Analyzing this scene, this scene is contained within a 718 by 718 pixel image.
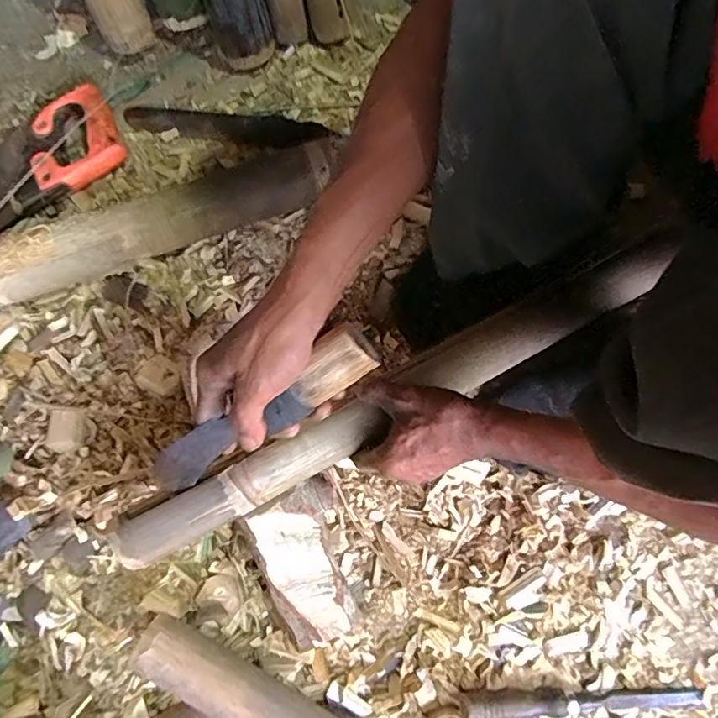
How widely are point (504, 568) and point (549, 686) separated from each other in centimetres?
11.6

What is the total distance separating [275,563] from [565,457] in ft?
0.926

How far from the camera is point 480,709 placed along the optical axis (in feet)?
1.509

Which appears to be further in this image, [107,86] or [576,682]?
[107,86]

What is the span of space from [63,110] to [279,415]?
20.01 inches

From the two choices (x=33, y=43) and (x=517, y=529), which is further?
(x=33, y=43)

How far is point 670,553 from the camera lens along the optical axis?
517 millimetres

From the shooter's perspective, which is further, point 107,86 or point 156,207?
point 107,86

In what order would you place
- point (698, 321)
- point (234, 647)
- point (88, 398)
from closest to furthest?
1. point (698, 321)
2. point (234, 647)
3. point (88, 398)

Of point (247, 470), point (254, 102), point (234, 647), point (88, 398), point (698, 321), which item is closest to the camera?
point (698, 321)

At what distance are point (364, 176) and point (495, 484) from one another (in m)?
0.347

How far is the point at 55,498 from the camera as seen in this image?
0.543 meters

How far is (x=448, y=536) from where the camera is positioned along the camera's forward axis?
0.531 metres

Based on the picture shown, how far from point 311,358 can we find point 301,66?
46.4 centimetres

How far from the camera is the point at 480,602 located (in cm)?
50.8

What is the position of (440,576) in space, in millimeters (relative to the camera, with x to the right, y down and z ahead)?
(84, 225, 524)

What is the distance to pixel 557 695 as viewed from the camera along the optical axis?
48.5cm

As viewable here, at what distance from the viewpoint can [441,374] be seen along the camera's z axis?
0.497 m

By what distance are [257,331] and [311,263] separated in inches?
2.34

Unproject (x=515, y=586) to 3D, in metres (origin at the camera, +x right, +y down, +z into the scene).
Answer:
(0.156, 0.228, 0.508)

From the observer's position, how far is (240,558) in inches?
20.70

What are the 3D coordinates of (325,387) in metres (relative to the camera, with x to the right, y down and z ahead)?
(-0.025, 0.022, 0.387)

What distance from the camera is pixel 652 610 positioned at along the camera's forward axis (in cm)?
50.3
